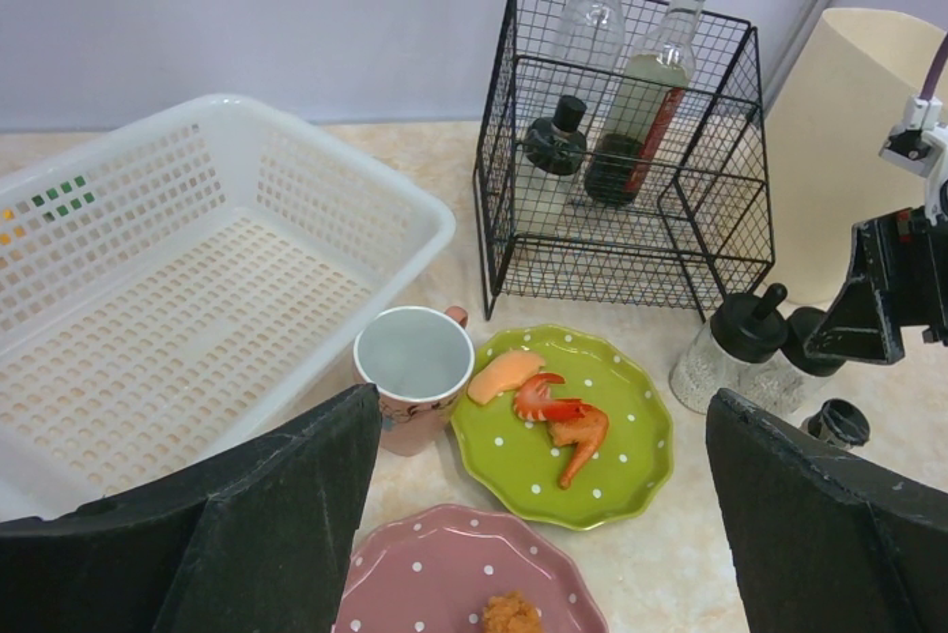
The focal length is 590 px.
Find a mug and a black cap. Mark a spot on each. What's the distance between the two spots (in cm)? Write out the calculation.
Mug: at (414, 353), depth ≈ 44.9 cm
Black cap: at (750, 330), depth ≈ 48.9 cm
Offset across the image ≈ 27.2 cm
Depth offset = 48.9 - 44.9 = 4.0 cm
Straight-line distance = √(offset across the image² + depth offset²) = √(27.2² + 4.0²) = 27.5 cm
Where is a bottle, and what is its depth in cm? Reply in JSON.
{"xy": [661, 64], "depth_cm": 55.0}
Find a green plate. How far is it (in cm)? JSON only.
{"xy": [513, 462], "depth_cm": 47.4}
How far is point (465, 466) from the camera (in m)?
0.448
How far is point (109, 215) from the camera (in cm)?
46.4
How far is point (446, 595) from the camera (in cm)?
39.7
